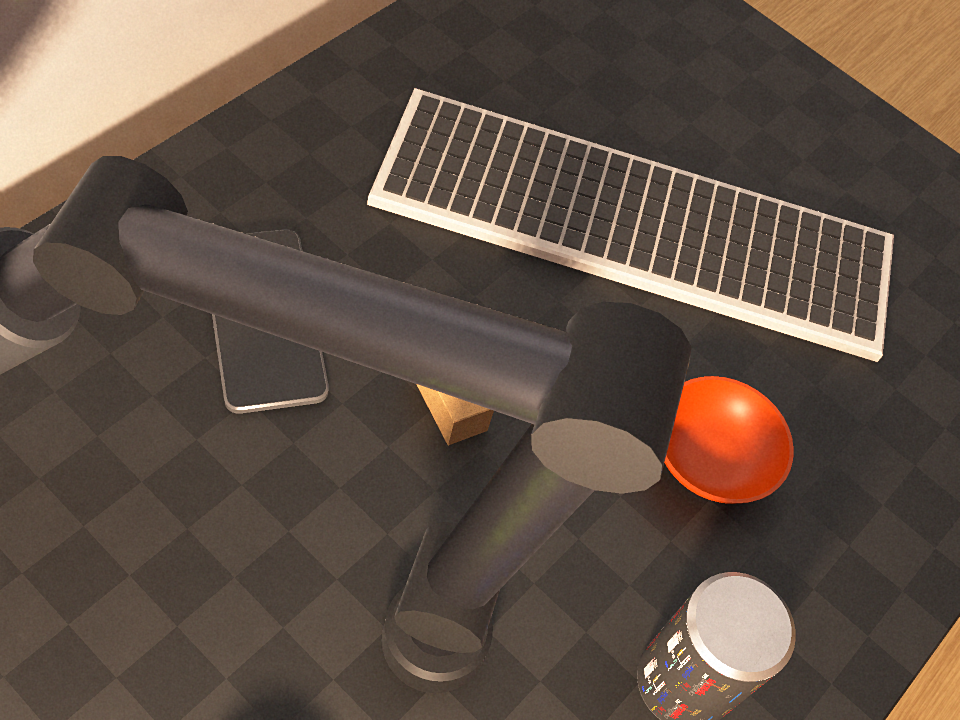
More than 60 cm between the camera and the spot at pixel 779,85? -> Yes.
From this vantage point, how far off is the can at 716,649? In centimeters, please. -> 67.2 cm.
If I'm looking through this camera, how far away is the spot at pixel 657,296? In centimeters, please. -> 95.2 cm.
